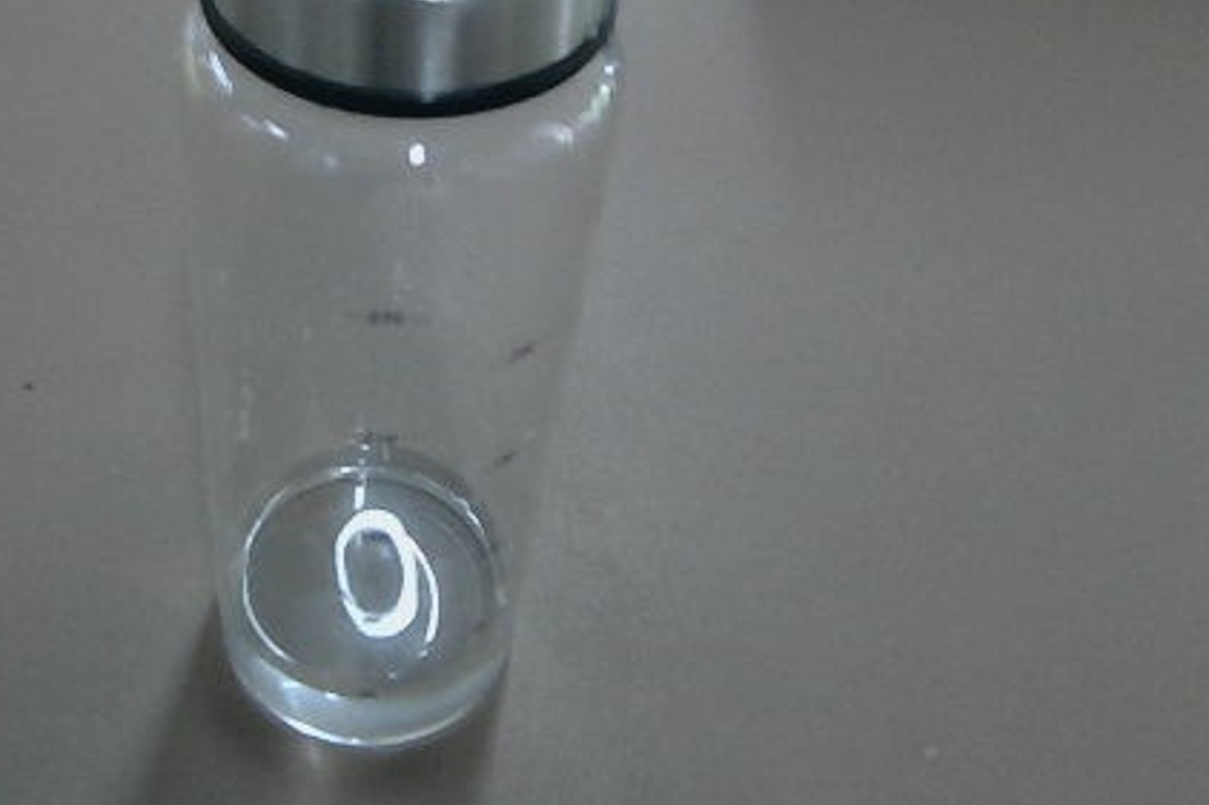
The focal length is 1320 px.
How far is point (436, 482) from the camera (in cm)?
19.9
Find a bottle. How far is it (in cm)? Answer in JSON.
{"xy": [399, 32], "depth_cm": 14.5}
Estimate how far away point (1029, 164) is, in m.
0.387
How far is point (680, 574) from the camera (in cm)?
28.0
